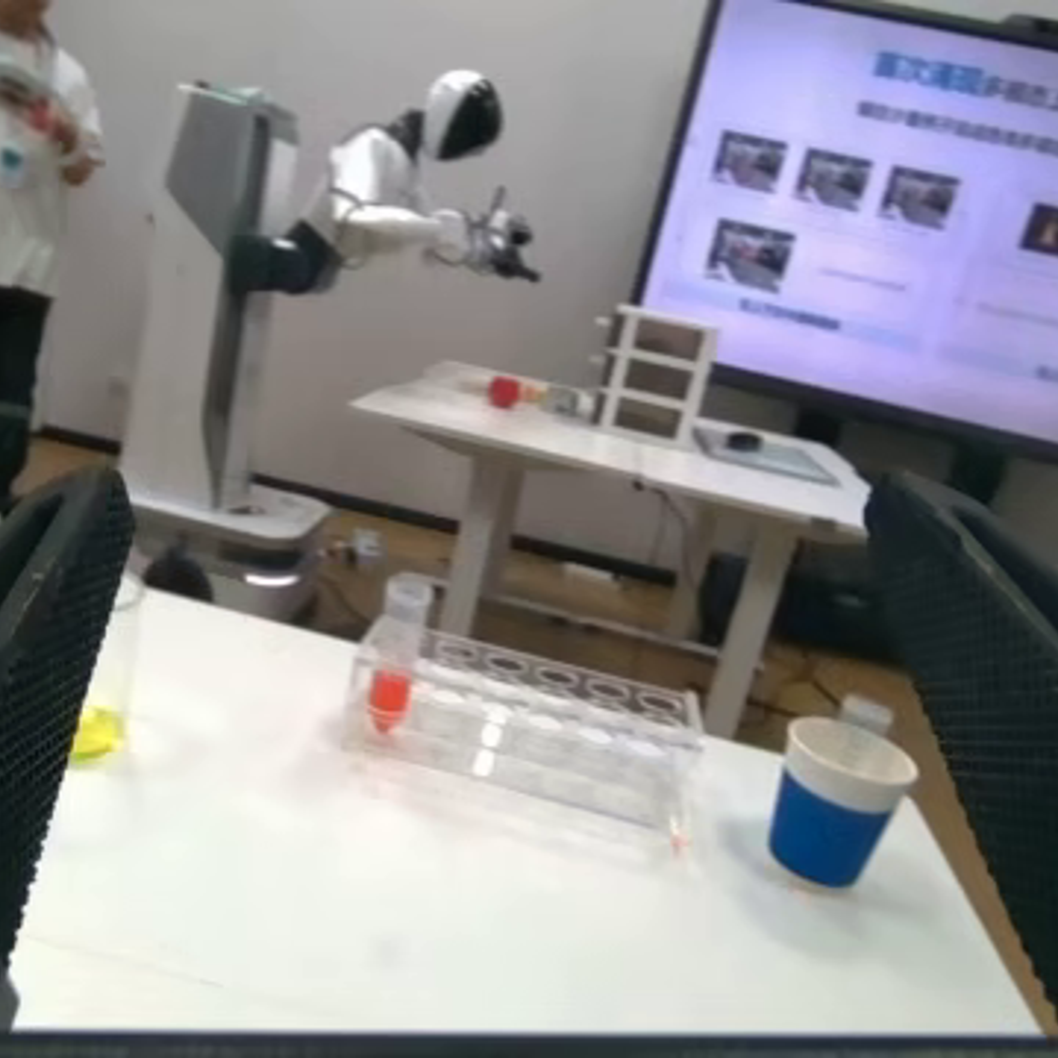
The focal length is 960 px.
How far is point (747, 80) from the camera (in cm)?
280.4
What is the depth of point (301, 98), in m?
3.356
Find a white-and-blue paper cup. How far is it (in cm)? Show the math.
Position in the image: (850, 774)
Endpoints: (829, 886), (856, 727)
Size in pixels = √((856 - 829)² + (886 - 727)²) = 161 px
Real size ≈ 10.3 cm
Distance = focal length × real size / size in pixels = 960 × 10.3 / 161 = 61.4 cm
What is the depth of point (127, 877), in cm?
50.0
